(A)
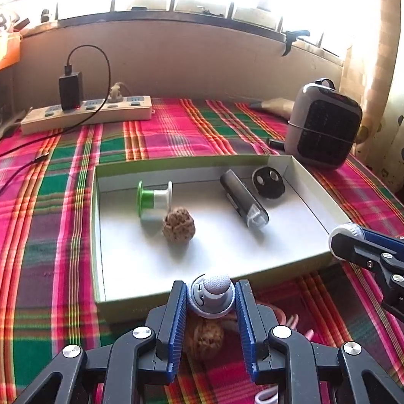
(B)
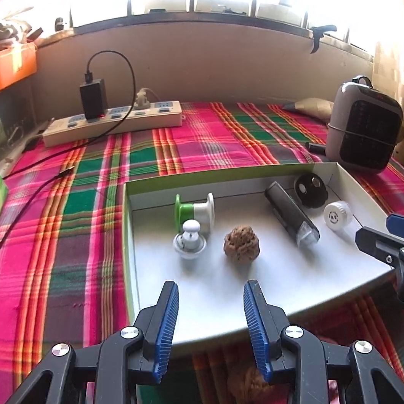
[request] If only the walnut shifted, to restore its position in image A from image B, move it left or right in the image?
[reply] Left.
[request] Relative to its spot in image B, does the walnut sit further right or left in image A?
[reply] Left.
